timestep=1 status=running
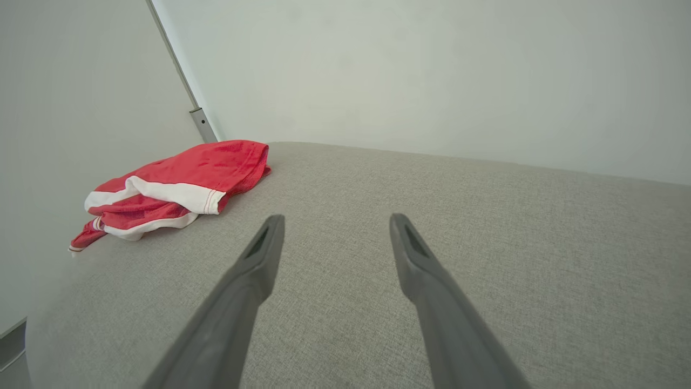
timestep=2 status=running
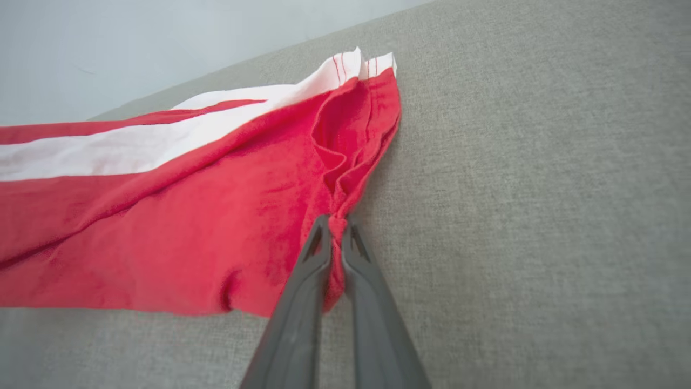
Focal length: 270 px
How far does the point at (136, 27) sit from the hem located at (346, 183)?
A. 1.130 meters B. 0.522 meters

B

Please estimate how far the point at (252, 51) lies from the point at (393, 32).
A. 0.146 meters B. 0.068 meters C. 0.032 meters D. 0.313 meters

D

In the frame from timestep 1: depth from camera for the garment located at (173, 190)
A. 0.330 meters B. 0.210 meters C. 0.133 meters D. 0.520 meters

A

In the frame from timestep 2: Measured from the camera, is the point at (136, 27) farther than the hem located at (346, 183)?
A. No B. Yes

B

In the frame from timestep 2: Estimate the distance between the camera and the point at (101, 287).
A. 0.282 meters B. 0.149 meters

B

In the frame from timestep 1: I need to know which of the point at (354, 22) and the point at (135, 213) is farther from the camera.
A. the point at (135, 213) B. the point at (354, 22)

B

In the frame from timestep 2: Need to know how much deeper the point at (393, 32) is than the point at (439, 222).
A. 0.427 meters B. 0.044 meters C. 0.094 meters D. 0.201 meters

C

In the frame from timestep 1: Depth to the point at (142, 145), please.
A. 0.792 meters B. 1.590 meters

A

